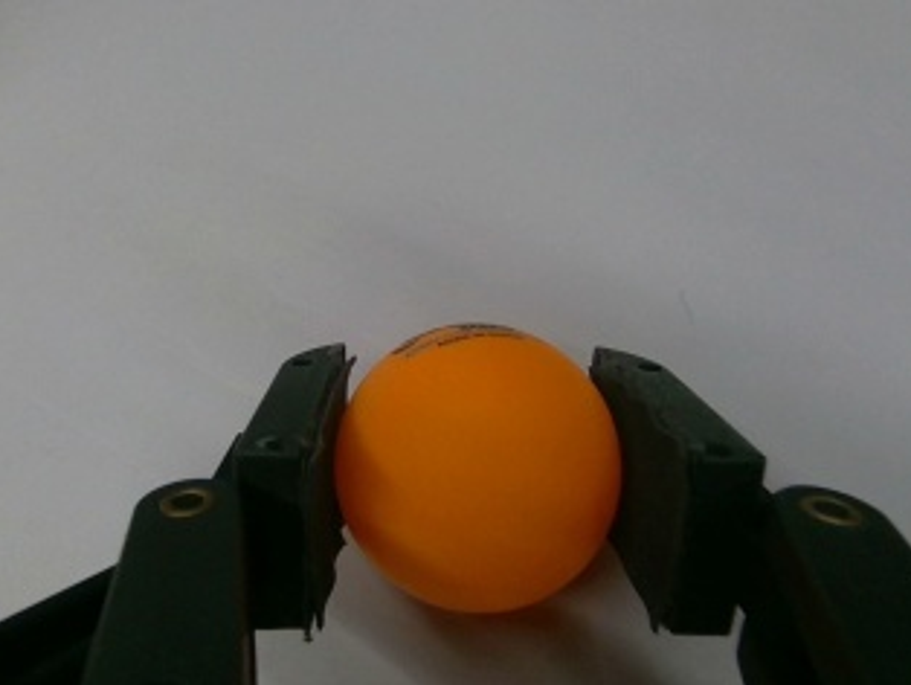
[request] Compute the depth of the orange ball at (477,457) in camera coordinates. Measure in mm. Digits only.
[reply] 69
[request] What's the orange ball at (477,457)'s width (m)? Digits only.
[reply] 0.033
